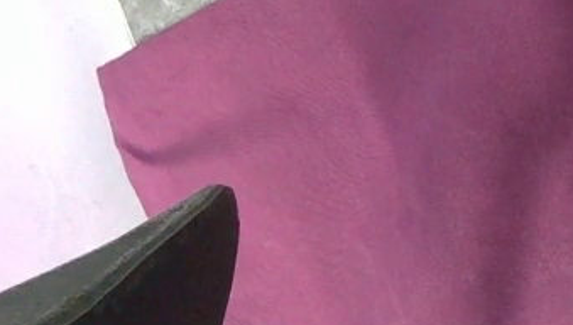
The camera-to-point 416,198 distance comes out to 18.3 centimetres.
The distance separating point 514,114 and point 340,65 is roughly 5.0 centimetres.
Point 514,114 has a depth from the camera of 15.3 centimetres.
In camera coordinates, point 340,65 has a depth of 18.6 centimetres.
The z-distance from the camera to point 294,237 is 22.4 centimetres.
